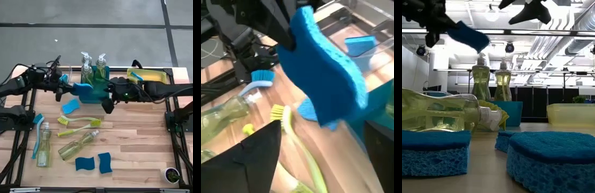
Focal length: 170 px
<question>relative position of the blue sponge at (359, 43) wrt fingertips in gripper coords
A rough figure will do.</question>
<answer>Looks like 0.10 metres to the right, 0.03 metres up and 0.31 metres forward.</answer>
